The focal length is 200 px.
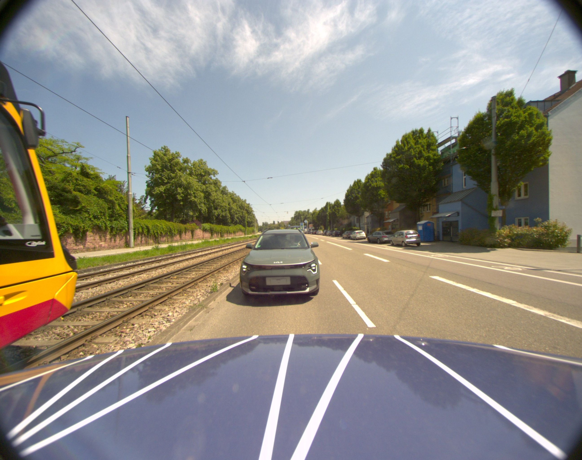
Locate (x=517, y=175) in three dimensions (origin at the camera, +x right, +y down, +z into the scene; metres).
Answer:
(15.22, -3.84, 13.81)

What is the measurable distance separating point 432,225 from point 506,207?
218 inches

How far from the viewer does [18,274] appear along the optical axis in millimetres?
2141

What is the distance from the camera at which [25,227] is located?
2.26 m

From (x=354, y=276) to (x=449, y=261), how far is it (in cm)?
699

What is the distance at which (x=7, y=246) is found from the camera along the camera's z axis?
6.96 feet

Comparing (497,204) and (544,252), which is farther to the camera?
(497,204)

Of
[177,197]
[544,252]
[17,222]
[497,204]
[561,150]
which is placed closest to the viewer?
[17,222]

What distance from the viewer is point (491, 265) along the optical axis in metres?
9.39

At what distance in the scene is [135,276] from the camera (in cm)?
790

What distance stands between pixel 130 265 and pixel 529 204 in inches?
1066

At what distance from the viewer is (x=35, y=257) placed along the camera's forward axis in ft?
7.62

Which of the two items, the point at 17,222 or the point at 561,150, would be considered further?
the point at 561,150

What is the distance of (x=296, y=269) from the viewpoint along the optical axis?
415 centimetres

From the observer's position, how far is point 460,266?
900 centimetres

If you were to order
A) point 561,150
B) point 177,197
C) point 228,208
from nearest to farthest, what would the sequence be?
point 561,150
point 177,197
point 228,208

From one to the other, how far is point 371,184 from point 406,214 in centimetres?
833

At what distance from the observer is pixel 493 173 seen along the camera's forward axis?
14.6 meters

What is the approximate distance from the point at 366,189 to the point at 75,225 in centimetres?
3634

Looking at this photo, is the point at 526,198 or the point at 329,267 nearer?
the point at 329,267

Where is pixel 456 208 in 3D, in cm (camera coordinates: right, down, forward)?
(1557, -222, 1941)

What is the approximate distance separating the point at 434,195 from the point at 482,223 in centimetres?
602

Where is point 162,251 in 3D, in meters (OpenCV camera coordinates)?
(-9.49, 1.36, 14.90)
